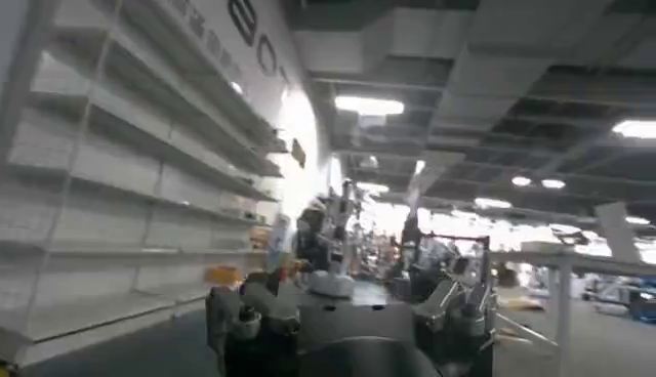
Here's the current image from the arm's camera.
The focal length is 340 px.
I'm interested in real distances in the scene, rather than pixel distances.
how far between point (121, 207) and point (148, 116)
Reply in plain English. Roughly 0.58 meters.
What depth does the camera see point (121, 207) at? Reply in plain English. 1.92 meters, roughly.
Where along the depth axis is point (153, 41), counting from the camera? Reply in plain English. About 2.01 meters.
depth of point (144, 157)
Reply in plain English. Estimated at 2.07 meters.
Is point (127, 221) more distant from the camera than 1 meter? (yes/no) yes
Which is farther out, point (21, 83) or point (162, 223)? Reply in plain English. Point (162, 223) lies farther out.
